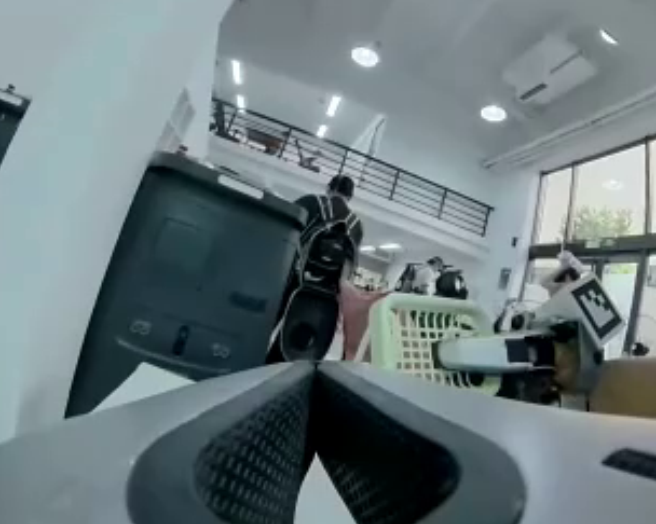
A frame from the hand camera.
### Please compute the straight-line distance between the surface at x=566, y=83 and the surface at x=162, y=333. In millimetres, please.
6331 millimetres

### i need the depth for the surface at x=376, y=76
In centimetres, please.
581.1 centimetres

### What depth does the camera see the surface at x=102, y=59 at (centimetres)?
50.7 centimetres

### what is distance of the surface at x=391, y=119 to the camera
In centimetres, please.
664.9 centimetres

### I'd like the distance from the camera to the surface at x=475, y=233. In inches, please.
275.7 inches

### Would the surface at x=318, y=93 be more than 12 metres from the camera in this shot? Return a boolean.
false

